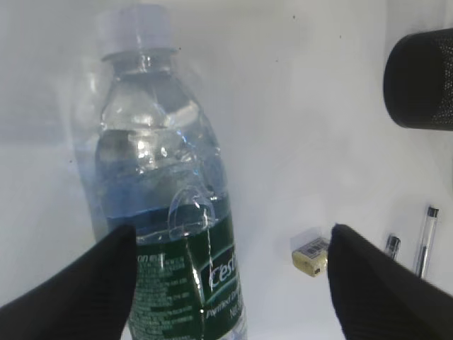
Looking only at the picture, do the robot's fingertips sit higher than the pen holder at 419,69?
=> No.
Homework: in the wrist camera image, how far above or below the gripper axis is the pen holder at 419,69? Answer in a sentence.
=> The up/down offset of the pen holder at 419,69 from the tool axis, in the gripper's own frame, is 4.1 cm up.
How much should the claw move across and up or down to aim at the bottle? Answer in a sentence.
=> In its own frame, the gripper should go toward the bottle by 3.0 cm to the left and 1.2 cm up.
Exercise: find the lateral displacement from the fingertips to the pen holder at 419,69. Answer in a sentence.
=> The lateral move that lines the hand up with the pen holder at 419,69 is 14.1 cm to the right.
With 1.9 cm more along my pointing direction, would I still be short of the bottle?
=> yes
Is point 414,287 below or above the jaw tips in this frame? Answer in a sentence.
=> Point 414,287 appears below the jaw tips in the frame.
